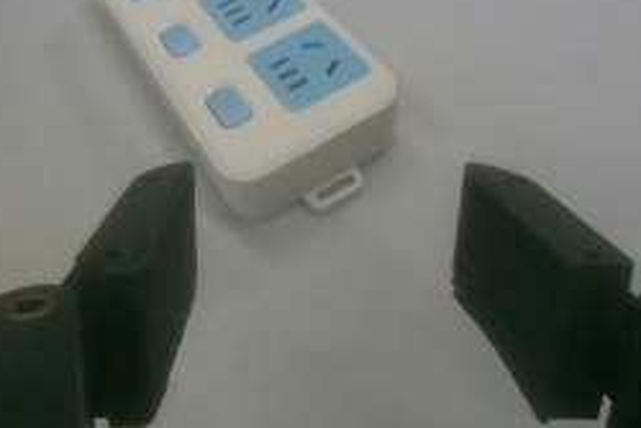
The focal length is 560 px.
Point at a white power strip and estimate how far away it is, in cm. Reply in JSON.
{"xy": [278, 90], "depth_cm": 19.7}
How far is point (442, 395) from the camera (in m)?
0.164
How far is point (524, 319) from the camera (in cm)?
7.8
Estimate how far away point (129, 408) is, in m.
0.074
